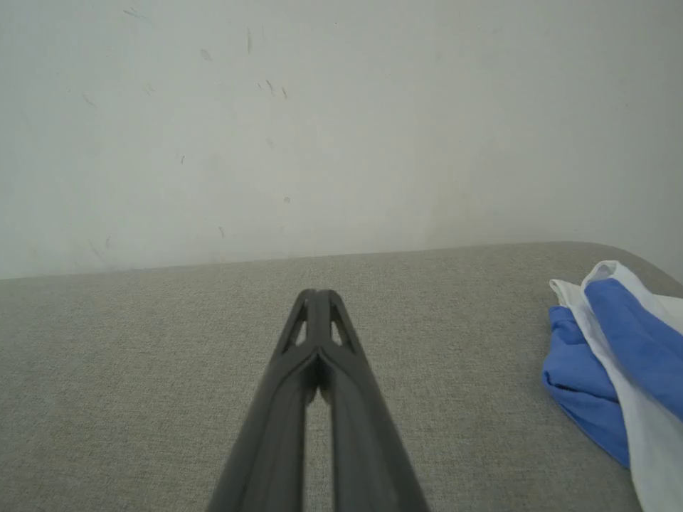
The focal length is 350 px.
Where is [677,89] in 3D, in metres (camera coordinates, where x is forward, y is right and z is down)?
(0.448, 0.428, -0.212)

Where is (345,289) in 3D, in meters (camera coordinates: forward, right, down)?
(0.354, 0.003, 0.033)

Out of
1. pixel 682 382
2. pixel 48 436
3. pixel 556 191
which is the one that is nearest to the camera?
pixel 682 382

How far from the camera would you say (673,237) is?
53.6cm

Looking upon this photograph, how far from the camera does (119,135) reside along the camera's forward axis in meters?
0.514

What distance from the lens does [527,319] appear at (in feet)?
0.964

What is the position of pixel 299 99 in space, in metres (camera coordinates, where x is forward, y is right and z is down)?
(0.481, -0.058, -0.216)

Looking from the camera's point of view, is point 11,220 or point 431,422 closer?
point 431,422

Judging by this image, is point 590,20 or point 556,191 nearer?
point 590,20

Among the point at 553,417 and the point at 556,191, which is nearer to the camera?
the point at 553,417

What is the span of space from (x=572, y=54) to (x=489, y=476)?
0.486m

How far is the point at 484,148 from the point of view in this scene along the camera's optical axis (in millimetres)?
491

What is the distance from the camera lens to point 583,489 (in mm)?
181

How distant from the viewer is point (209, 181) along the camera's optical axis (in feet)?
1.771

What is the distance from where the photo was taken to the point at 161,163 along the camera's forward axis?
0.531 metres

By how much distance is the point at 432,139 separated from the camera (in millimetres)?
491

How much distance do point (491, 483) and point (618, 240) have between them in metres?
0.508

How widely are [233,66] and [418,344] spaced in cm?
43.2

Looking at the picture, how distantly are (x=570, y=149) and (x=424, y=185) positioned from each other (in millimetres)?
197

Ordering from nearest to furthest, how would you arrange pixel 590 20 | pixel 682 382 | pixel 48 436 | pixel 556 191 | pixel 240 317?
pixel 682 382
pixel 48 436
pixel 240 317
pixel 590 20
pixel 556 191

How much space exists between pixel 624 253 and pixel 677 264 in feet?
0.833

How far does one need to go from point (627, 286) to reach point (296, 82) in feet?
1.403

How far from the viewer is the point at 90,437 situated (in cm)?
22.5
